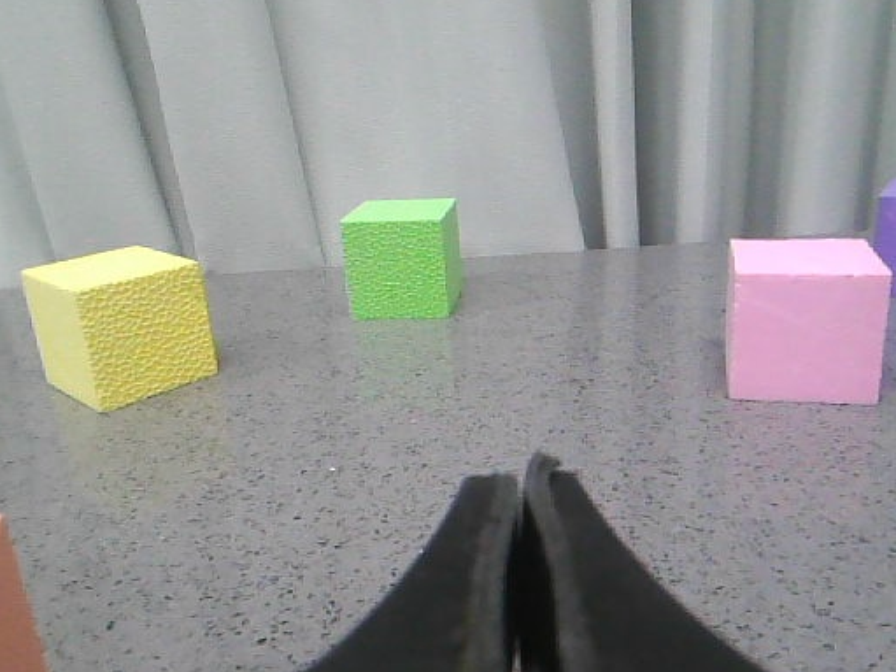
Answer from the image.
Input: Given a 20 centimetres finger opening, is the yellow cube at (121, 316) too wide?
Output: no
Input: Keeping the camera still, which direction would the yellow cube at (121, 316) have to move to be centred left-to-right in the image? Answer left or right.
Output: right
